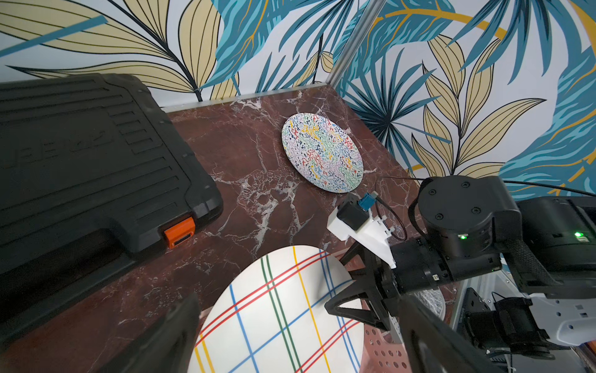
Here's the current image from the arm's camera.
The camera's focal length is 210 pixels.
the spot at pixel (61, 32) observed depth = 0.278 m
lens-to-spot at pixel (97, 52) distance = 0.317 m
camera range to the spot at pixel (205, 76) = 0.469 m
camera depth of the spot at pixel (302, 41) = 0.588 m
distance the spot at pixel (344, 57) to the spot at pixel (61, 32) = 0.729 m
